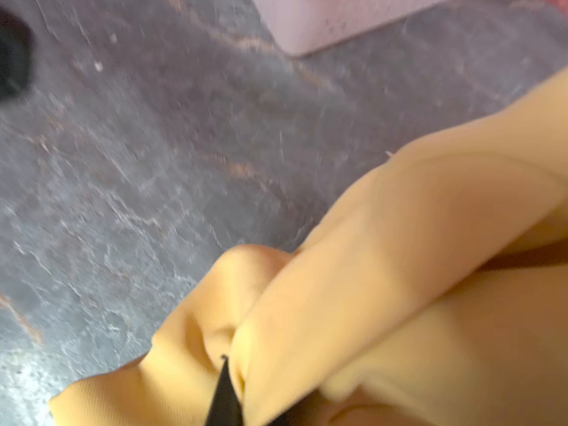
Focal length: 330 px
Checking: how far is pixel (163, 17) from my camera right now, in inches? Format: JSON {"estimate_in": 11}
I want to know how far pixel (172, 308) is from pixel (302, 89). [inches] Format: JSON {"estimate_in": 7}
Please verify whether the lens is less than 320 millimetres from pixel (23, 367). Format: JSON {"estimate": true}
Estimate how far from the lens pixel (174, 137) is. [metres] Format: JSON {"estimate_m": 0.24}
